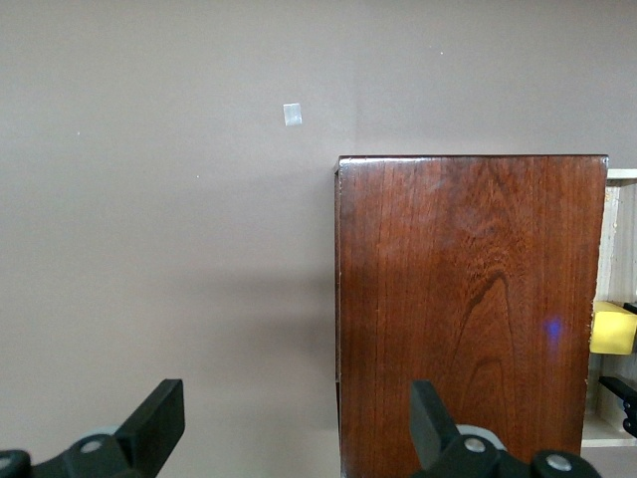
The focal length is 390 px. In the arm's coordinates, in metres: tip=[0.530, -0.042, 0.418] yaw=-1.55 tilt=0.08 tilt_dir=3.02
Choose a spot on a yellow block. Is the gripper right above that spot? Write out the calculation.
Yellow block: at (613, 323)
Going straight down, the gripper lands at: (318, 237)
Offset right in the image ≈ 0.333 m
Offset up in the image ≈ -0.077 m
Image right, in the arm's axes = (cos(yaw), sin(yaw)) = (cos(-1.55), sin(-1.55)) = (0.021, -1.000)
Image up, in the arm's axes = (-sin(yaw), cos(yaw)) = (1.000, 0.021)
Move = offset right * image right + offset up * image up = 0.333 * (0.021, -1.000) + (-0.077) * (1.000, 0.021) = (-0.070, -0.335) m
Goal = tip + move = (0.530, -0.042) + (-0.070, -0.335) = (0.460, -0.377) m
Length of the move = sqrt((-0.070)^2 + (-0.335)^2) = 0.342 m
Lined up (within 0.02 m)? 0.342 >= 0.02, so no
